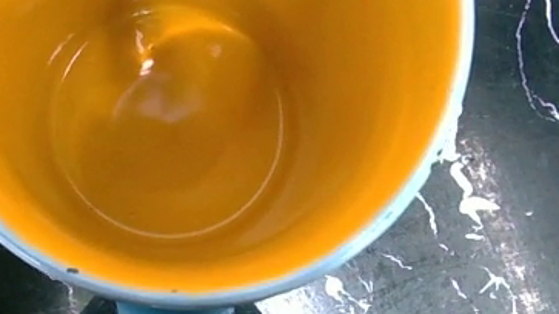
**Question:** With the camera held level facing south, which way from centre lies the blue butterfly mug seen at column 171, row 68, west or east?
**Answer:** east

**Question:** Suppose a robot drags the blue butterfly mug seen at column 171, row 68 a little to the left. Relative to the image, is that away from the centre or toward the centre?
**Answer:** away from the centre

